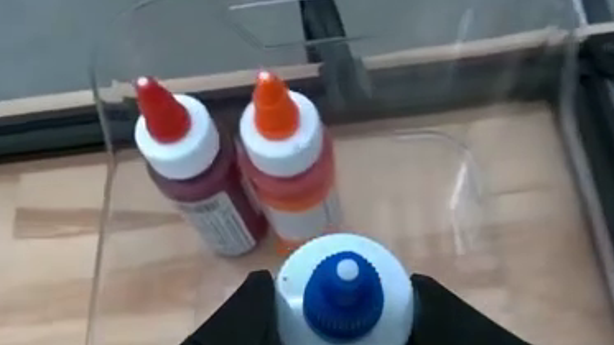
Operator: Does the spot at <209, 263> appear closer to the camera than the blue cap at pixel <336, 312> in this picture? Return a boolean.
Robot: false
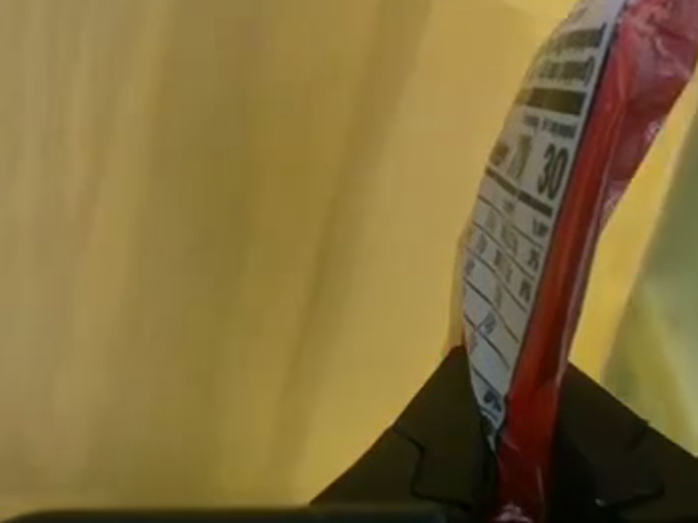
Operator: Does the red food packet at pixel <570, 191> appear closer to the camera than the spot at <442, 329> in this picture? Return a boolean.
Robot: true
